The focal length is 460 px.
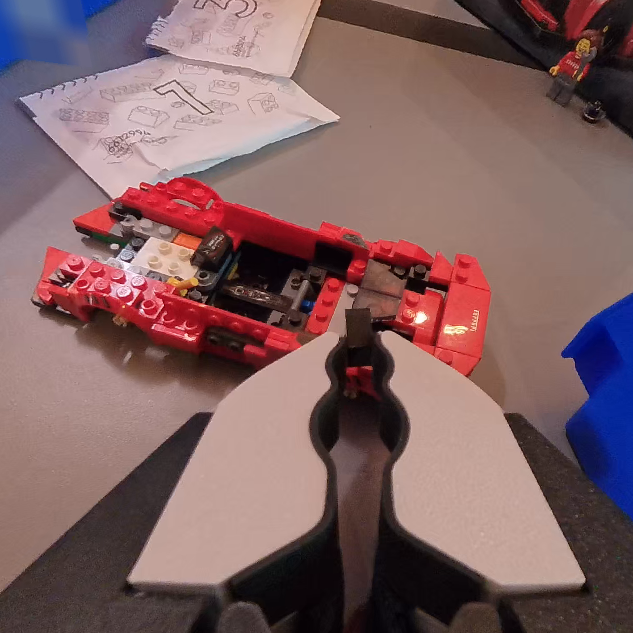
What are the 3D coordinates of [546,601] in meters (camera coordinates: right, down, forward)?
(0.031, 0.039, 0.054)

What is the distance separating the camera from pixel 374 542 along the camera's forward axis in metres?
0.14

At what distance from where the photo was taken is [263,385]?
10.3cm

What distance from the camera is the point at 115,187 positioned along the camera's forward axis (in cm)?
23.1

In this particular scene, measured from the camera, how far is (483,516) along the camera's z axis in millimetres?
67

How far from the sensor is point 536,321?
204 mm

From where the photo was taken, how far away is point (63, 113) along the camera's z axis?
261 mm

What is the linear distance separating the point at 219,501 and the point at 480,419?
0.05 metres

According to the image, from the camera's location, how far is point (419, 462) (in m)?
0.08

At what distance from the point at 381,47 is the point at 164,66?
0.15m

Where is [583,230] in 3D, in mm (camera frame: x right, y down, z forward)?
(150, -46, 246)

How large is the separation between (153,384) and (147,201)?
76 millimetres

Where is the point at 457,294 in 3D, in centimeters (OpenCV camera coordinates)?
(5.4, -0.7, 16.8)

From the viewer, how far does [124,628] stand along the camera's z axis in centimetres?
5.7

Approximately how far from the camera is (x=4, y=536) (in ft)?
0.46
